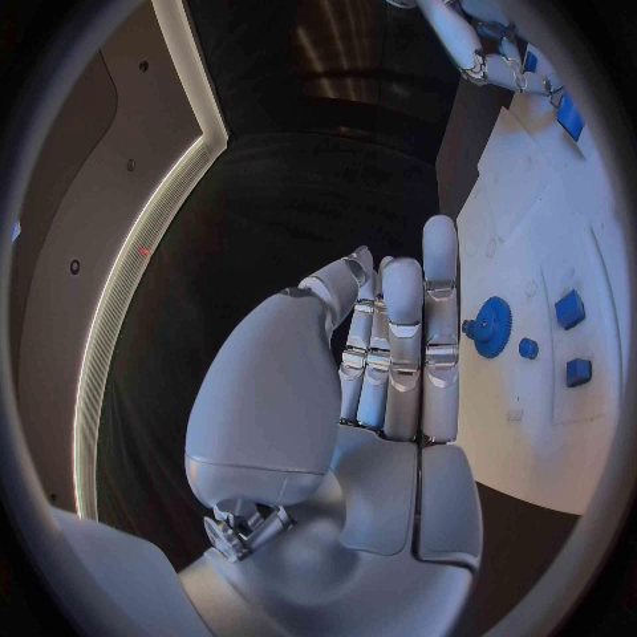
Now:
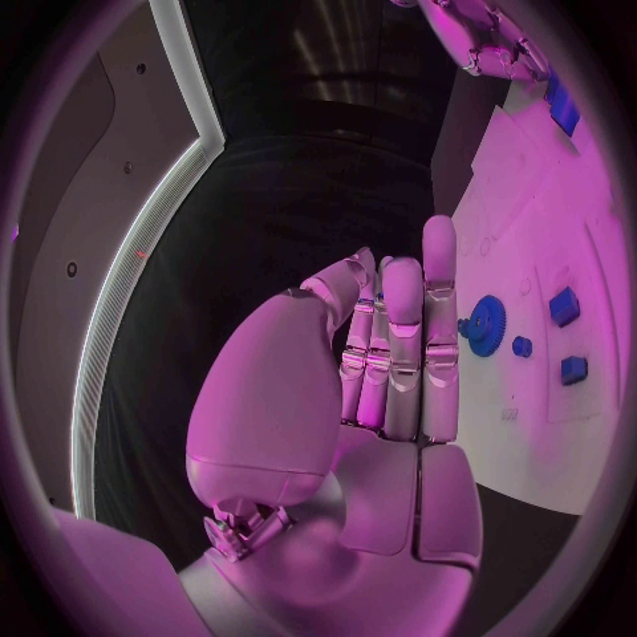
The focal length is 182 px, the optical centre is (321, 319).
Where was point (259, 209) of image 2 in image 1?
[262, 206]
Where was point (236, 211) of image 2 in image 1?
[240, 209]
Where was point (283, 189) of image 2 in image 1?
[286, 186]
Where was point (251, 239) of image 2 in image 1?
[254, 237]
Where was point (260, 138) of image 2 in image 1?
[264, 136]
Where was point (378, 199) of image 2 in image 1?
[382, 198]
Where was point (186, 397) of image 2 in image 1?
[188, 394]
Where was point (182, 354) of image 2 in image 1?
[185, 352]
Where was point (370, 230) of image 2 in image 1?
[374, 228]
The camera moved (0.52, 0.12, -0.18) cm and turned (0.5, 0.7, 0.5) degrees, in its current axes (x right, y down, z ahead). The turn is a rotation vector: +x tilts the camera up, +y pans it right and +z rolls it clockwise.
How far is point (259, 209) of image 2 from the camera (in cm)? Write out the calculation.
Same point in image 1: (262, 206)
Lens distortion: too large to triangulate
Depth ≈ 86.6 cm
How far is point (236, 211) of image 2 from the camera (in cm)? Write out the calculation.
Same point in image 1: (240, 209)
Lens distortion: too large to triangulate
Depth ≈ 90.1 cm
